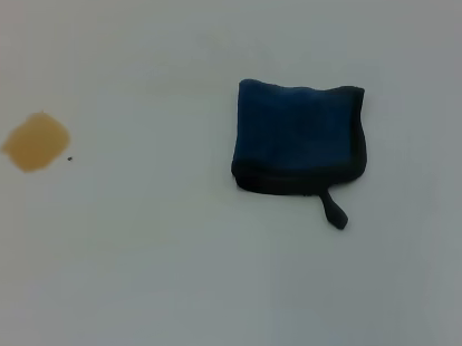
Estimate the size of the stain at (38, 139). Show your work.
True size ≈ 5.6 cm
Opposite edges: (14, 164), (57, 121)
Apparent size = √((57 - 14)² + (164 - 121)²) = 61 px
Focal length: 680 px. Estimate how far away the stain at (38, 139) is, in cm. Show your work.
Distance from the camera = focal length × true size / apparent size = 680 × 5.6 / 61 = 62.4 cm
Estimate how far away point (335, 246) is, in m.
0.53
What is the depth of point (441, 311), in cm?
49.4
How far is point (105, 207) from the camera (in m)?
0.56
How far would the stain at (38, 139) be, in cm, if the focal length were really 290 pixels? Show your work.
Distance from the camera = focal length × true size / apparent size = 290 × 5.6 / 61 = 26.6 cm
